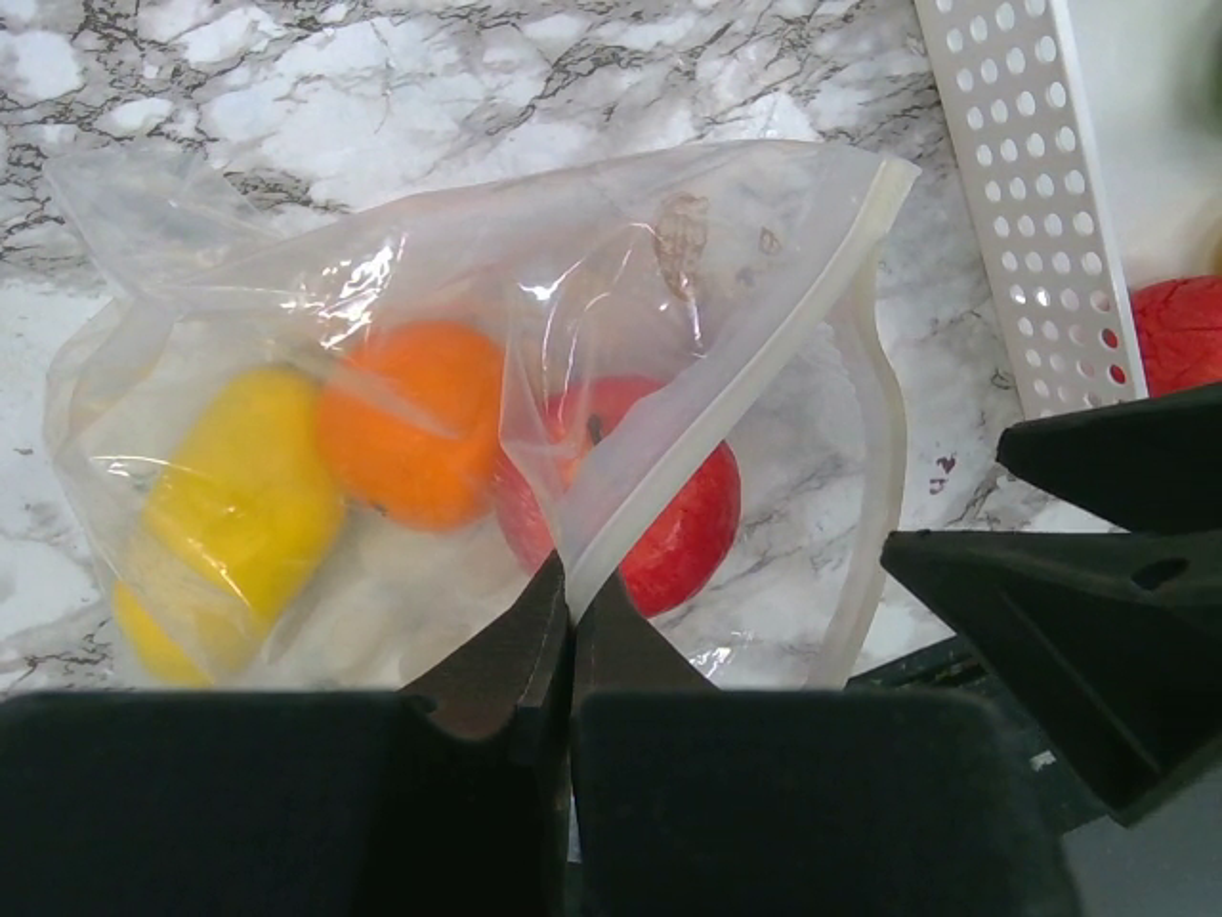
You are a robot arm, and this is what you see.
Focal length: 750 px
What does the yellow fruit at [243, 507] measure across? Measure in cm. approximately 6.2 cm
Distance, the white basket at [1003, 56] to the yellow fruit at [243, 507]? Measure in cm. approximately 30.9 cm
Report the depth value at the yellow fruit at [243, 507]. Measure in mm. approximately 256 mm
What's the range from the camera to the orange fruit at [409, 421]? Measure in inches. approximately 9.5 in
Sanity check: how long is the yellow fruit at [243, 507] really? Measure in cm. approximately 10.9 cm
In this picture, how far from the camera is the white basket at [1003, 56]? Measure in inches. approximately 10.3 in
